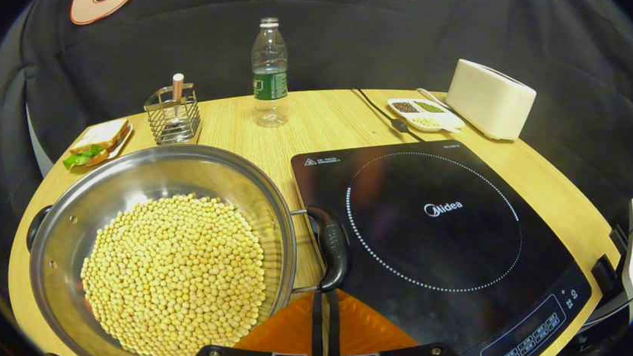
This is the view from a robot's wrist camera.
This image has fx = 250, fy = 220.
Camera-to-induction cooktop located at (440, 234) range? Use a full sentence.

The induction cooktop located at (440, 234) is at a depth of 199 mm.

What distance separates the plate located at (123, 142) from the camera? Use a full sentence.

From where the picture was taken, the plate located at (123, 142) is about 373 mm away.

What's the distance to the wooden bench located at (321, 119) from the camera position? Use a full sentence.

The estimated depth of the wooden bench located at (321, 119) from the camera is 481 mm.

